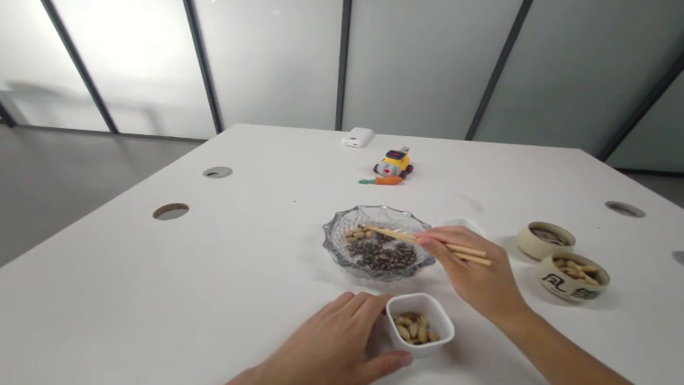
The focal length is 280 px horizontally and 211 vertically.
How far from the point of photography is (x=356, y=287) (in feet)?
1.41

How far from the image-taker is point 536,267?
45.9 centimetres

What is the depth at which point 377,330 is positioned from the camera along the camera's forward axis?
1.243 ft

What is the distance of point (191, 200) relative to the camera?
1.946 ft

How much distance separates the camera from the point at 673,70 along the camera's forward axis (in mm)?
1656

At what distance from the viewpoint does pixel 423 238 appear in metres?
0.35

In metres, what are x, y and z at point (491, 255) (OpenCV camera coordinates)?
(0.160, 0.087, 0.316)

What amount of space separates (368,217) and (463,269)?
0.727 ft

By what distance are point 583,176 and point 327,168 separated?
0.72 metres

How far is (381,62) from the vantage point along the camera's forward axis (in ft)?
5.67

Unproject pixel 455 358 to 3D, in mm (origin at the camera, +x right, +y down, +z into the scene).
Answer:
(126, 241, 349)

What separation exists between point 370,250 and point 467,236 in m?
0.18

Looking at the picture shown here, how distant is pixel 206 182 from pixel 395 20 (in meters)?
1.69

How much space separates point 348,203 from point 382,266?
208 millimetres

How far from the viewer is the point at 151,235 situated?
49.6 cm

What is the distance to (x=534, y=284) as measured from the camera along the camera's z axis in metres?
0.45

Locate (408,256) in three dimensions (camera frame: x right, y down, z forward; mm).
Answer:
(104, 131, 467)
